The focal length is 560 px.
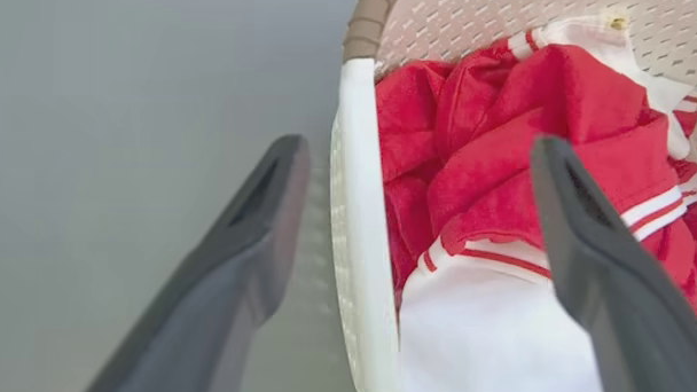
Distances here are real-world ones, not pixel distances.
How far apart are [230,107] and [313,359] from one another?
0.130m

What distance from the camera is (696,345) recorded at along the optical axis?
0.063 meters

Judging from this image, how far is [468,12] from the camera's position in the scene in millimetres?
235

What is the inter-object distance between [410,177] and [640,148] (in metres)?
0.103

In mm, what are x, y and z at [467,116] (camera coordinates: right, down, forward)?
(56, -37, 257)

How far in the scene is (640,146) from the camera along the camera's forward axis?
23.6cm

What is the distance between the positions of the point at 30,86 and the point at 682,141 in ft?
1.118

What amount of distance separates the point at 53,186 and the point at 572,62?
0.238 metres

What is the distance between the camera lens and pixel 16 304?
0.254 m

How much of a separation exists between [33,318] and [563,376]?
225 millimetres

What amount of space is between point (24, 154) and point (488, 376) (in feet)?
0.731

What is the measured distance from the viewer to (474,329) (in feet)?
0.780

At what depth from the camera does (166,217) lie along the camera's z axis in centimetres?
27.2

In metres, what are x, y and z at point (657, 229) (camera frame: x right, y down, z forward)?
(0.134, 0.015, 0.235)

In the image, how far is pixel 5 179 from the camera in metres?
0.255

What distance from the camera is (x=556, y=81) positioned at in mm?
247

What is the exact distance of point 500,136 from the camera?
241mm

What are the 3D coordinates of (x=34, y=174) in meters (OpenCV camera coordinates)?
(-0.138, -0.010, 0.258)
